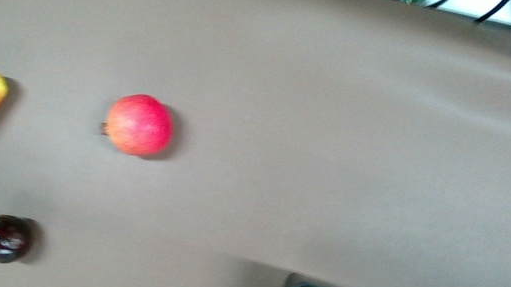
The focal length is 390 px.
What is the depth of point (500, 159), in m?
0.466
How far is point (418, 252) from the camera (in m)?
0.475
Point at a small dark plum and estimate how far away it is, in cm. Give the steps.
Location: (8, 238)
Endpoints: (8, 216), (8, 262)
Apparent span = 262 - 216 = 46 px
True span ≈ 5.9 cm
Depth = focal length * true span / apparent span = 390 * 5.9 / 46 = 50.0 cm
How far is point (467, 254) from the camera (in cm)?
46.9
